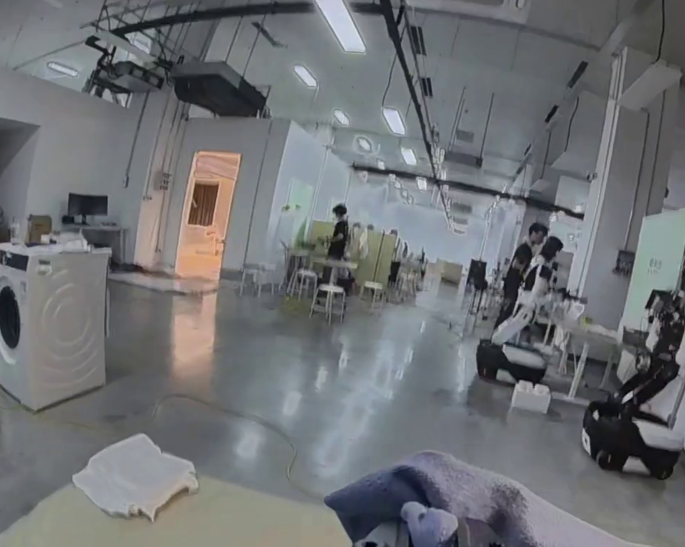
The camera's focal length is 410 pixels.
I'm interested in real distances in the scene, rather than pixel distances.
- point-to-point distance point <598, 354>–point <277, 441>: 355 cm.
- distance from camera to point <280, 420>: 228 cm.
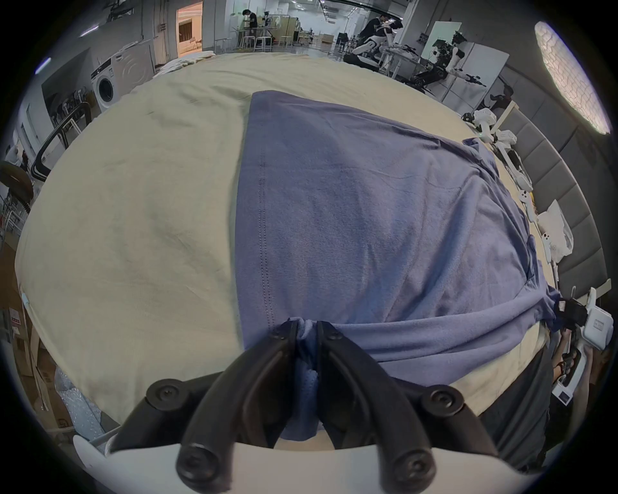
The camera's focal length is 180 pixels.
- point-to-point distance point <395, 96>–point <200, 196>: 55 cm.
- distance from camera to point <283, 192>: 16 cm.
